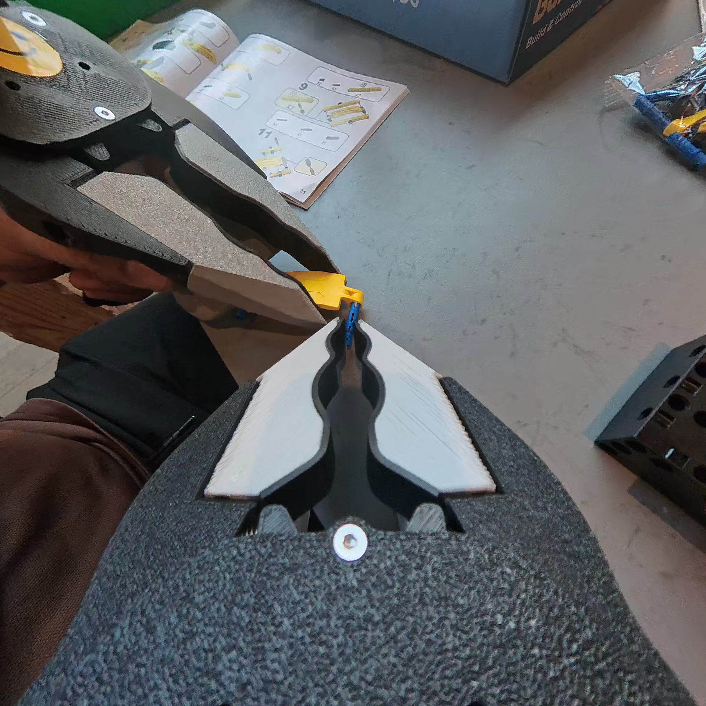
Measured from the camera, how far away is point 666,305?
0.448ft

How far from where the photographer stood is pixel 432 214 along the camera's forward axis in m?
0.178

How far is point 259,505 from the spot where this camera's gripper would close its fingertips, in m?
0.103

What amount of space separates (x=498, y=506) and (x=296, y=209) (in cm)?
20.0

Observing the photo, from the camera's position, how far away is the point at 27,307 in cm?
70.8

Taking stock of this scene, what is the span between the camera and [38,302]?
714mm

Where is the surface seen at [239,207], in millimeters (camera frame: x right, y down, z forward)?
(-55, -70, 142)

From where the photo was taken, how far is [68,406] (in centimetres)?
26.8

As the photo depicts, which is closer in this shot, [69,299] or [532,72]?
[532,72]

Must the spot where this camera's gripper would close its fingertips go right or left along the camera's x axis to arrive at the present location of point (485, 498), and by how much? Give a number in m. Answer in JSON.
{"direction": "right", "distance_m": 0.029}

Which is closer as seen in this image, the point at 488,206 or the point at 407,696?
the point at 407,696

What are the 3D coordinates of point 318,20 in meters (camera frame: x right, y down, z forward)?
(-0.032, -0.308, 0.275)

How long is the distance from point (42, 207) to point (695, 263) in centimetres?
26.3

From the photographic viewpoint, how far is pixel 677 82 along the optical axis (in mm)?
164

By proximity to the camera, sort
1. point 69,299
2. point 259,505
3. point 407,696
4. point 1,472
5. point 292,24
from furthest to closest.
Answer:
point 69,299 → point 292,24 → point 1,472 → point 259,505 → point 407,696

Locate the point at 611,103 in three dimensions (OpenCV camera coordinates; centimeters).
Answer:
(15.8, -15.2, 18.1)

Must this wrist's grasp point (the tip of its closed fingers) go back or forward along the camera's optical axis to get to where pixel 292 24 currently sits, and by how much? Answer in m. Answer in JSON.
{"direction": "forward", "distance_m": 0.128}

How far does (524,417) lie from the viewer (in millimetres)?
131

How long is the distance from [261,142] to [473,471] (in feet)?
0.867

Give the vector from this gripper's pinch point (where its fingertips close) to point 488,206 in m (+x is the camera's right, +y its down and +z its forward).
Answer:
(0.080, -0.072, 0.020)

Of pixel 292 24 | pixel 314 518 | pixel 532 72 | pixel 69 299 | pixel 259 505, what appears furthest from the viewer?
pixel 69 299

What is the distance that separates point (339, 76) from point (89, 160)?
218 millimetres

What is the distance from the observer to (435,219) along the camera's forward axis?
6.94 inches

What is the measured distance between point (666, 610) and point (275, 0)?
1.724 ft

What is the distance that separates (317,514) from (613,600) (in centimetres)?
10.8

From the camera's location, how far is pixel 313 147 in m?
0.216

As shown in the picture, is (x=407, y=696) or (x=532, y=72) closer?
(x=407, y=696)
